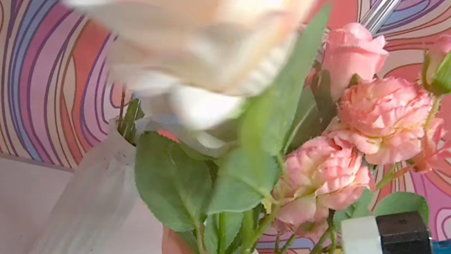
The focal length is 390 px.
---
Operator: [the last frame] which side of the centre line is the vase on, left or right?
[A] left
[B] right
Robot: A
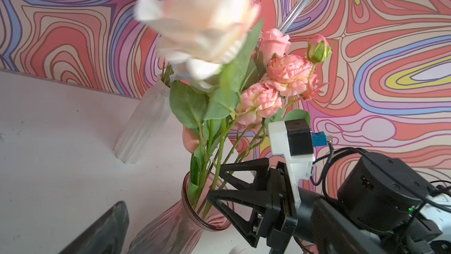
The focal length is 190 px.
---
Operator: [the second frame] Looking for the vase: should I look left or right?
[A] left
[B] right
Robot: A
